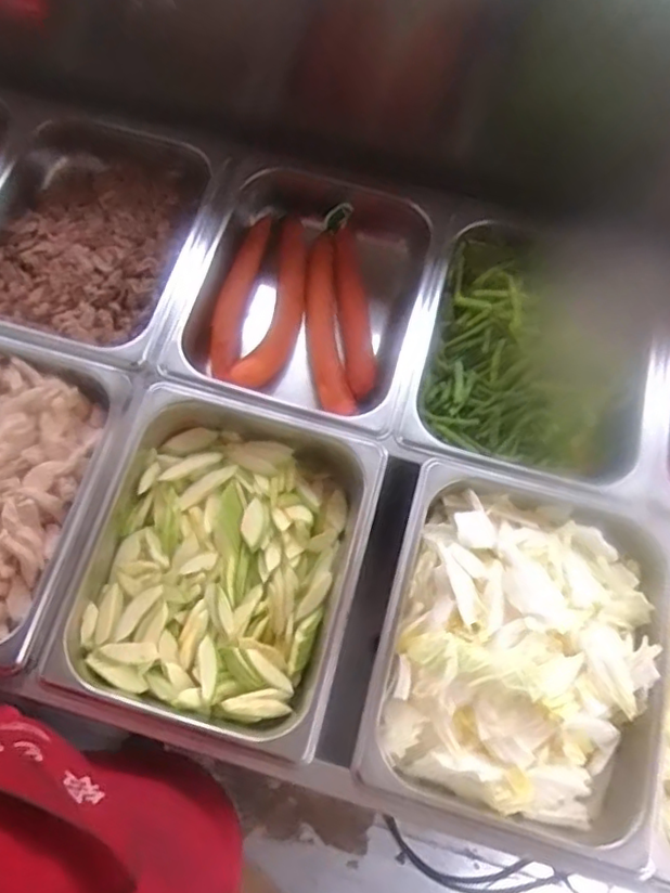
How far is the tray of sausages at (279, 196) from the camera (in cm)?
82.0
